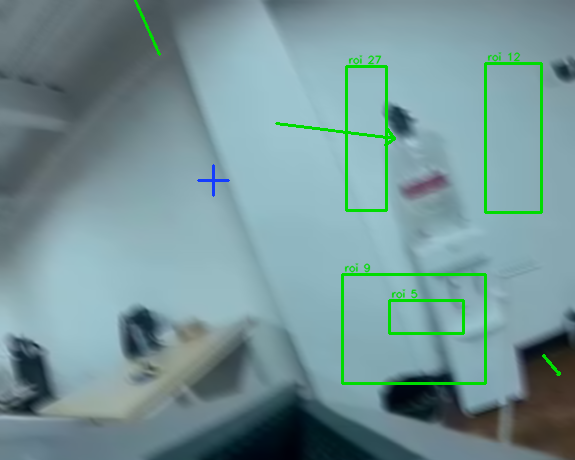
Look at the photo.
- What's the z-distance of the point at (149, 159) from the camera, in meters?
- 1.93 metres.
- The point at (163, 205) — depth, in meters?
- 1.91 metres.
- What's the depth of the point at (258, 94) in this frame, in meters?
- 1.34 metres.
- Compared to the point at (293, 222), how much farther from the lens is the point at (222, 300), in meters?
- 0.47 metres.
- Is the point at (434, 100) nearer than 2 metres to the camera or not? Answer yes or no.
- Yes.
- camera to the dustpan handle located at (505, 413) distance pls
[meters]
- 0.63 metres.
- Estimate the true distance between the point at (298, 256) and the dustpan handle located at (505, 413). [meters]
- 1.01 metres.
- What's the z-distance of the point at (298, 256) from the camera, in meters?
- 1.34 metres.
